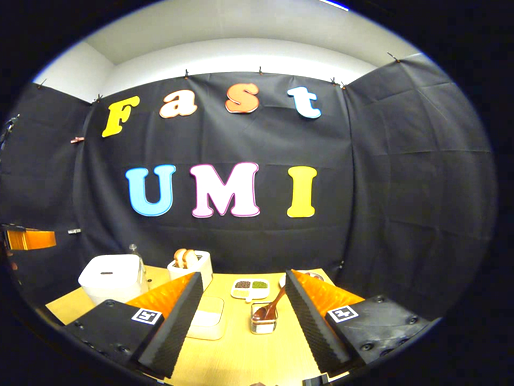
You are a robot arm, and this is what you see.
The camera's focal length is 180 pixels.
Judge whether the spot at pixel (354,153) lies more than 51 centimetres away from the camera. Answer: yes
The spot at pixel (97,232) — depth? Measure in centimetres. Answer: 69.2
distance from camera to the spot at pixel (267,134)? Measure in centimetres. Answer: 93.3
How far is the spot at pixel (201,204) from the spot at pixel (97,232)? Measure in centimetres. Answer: 73.9
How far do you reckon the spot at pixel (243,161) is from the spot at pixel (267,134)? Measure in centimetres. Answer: 22.9
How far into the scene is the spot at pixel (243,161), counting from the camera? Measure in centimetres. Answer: 90.9
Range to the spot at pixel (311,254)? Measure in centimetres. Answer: 96.1
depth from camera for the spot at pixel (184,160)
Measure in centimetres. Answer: 86.0
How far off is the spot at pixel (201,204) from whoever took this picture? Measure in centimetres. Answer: 87.2
